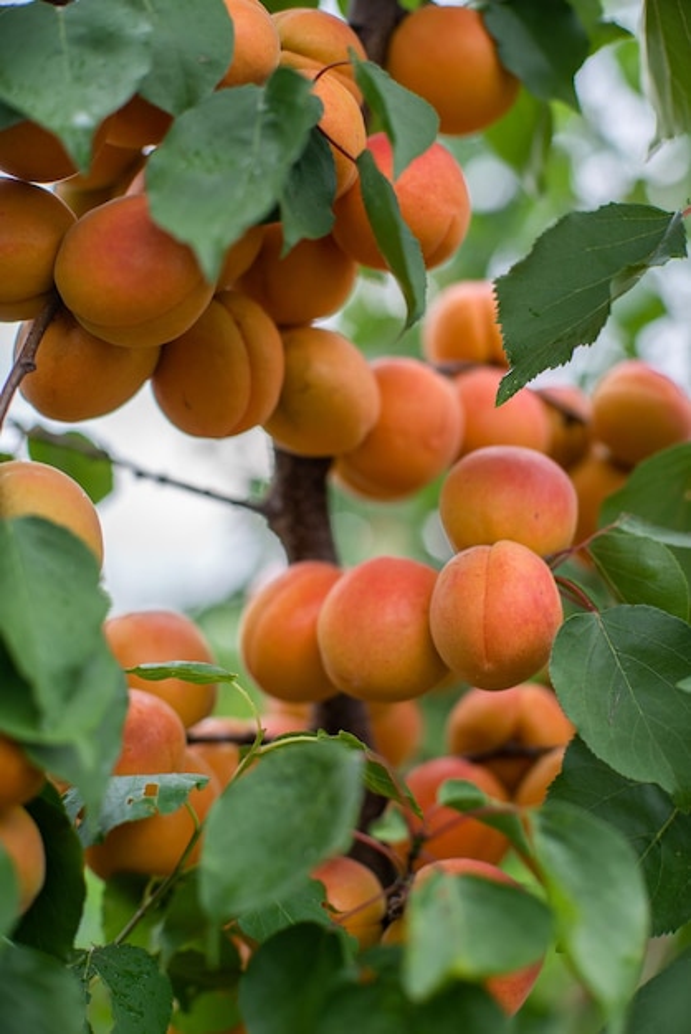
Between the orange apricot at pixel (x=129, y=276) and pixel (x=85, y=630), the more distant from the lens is the orange apricot at pixel (x=129, y=276).
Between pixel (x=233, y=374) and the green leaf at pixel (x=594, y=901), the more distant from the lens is pixel (x=233, y=374).
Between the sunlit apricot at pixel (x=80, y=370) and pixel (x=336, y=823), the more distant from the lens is the sunlit apricot at pixel (x=80, y=370).
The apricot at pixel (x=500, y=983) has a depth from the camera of 60.7 cm.
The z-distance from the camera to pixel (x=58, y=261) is 62.9 cm.
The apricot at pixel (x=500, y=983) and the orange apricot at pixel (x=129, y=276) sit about 24.7 cm from each other.
